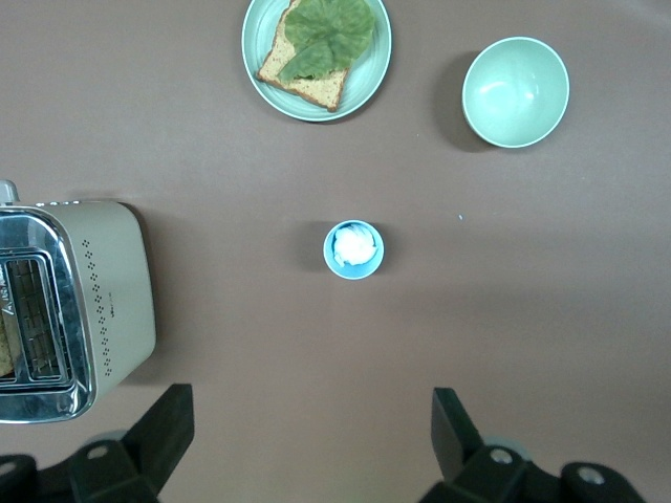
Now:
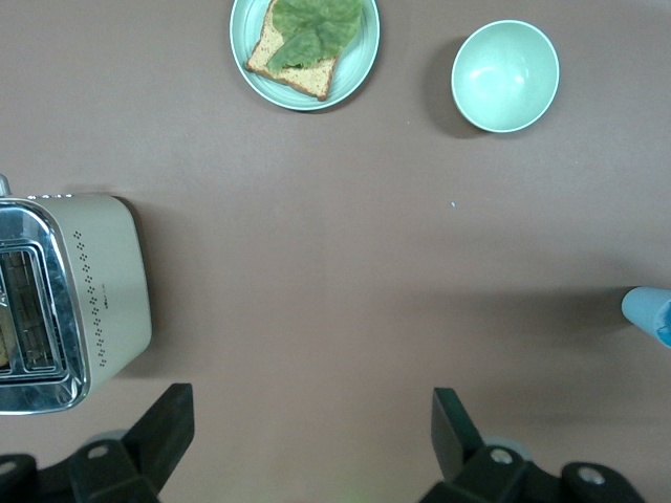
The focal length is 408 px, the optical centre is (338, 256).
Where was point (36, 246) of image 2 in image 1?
[44, 255]
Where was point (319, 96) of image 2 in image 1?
[329, 108]
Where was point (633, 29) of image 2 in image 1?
[642, 49]
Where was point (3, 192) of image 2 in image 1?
[11, 199]
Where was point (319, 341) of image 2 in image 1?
[323, 351]
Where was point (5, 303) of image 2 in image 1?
[12, 311]
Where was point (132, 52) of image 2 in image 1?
[142, 59]
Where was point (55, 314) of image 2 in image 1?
[62, 323]
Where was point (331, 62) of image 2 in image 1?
[343, 74]
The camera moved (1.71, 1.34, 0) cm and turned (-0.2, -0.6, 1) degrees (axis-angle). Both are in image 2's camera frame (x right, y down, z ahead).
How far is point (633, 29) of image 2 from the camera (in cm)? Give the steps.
Same point in image 1: (642, 49)
Lens distortion: small
With the camera's turn undone = (642, 49) rotated by (0.2, 0.6, -1) degrees = (646, 40)
Shift in x = 646 - 633 = 13 px
Pixels from centre = 646 - 338 = 308 px
Depth = (focal length × move right - pixels from centre × move ahead) / shift = (408 × 1.71 - 308 × 0) / 13 = (697.68 - 0) / 13 = 697.68 / 13 = 53.7 cm
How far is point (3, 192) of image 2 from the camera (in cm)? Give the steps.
Same point in image 1: (11, 199)
Lens distortion: small
With the camera's turn undone = (11, 199) rotated by (0.2, 0.6, -1) degrees = (17, 204)
Shift in x = 17 - 3 = 14 px
Pixels from centre = 17 - 338 = -321 px
Depth = (focal length × move right - pixels from centre × move ahead) / shift = (408 × 1.71 - (-321) × 0) / 14 = (697.68 - 0) / 14 = 697.68 / 14 = 49.8 cm
